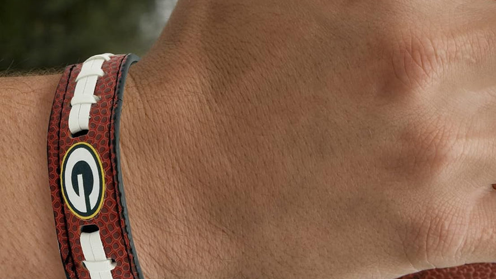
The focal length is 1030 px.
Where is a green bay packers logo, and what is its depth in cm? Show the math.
Pixel: (83, 180)
Endpoints: (79, 143), (85, 219)
Size in pixels = √((85 − 79)² + (219 − 143)²) = 76 px
Real size ≈ 2.0 cm
Distance from the camera = focal length × real size / size in pixels = 1030 × 2.0 / 76 = 27.1 cm
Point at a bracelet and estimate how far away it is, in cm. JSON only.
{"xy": [93, 188], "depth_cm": 26.2}
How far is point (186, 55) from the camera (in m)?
0.279
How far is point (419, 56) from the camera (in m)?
0.254
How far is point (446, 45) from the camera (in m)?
0.256
